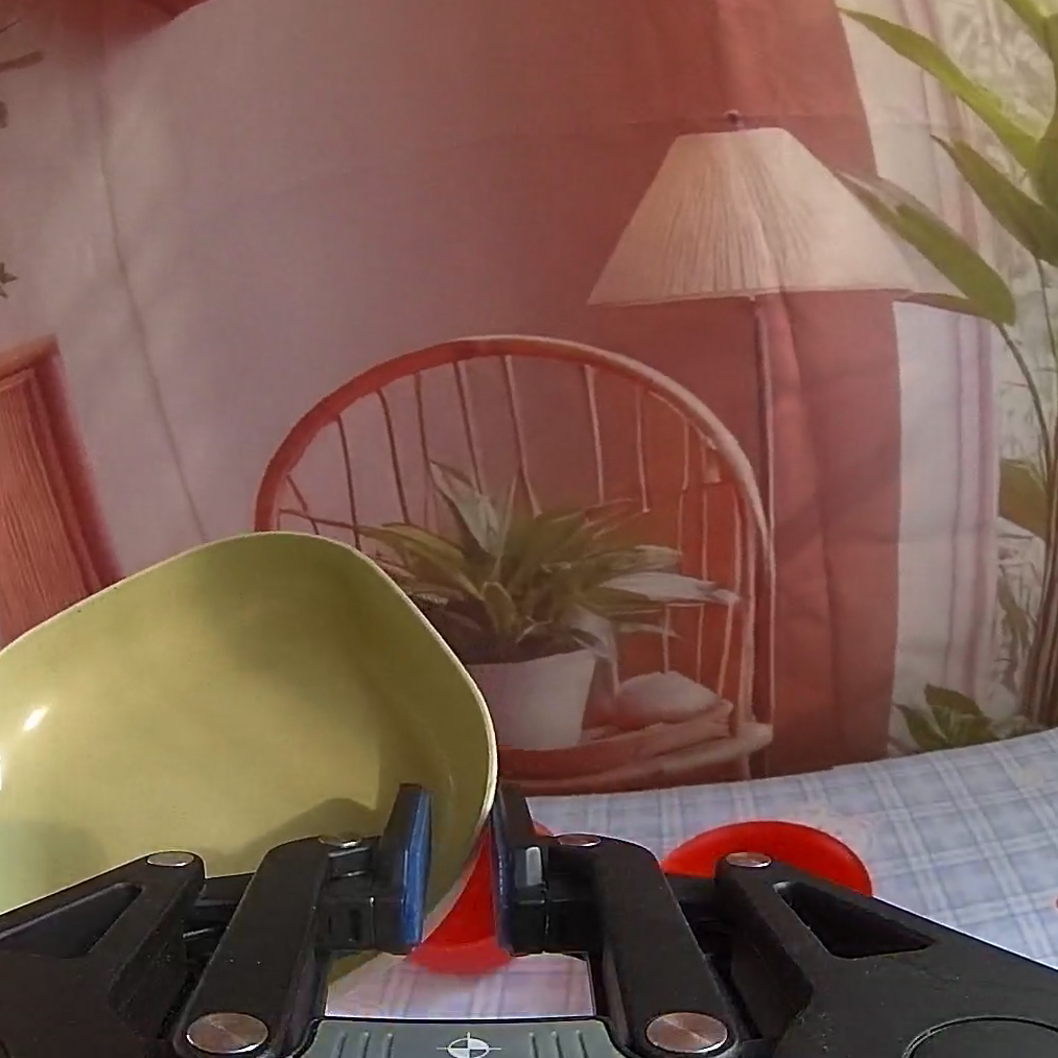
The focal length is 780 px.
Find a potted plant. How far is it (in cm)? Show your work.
Location: (533, 595)
Opposite edges: (432, 470), (604, 656)
Size in the image = √((604 − 432)² + (656 − 470)²) = 253 px
Real size ≈ 20.3 cm
Depth = focal length × real size / size in the image = 780 × 20.3 / 253 = 62.6 cm
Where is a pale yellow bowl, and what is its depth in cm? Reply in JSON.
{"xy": [248, 695], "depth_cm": 19.9}
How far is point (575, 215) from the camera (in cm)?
48.8
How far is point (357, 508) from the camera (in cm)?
60.4
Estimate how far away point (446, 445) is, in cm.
57.2
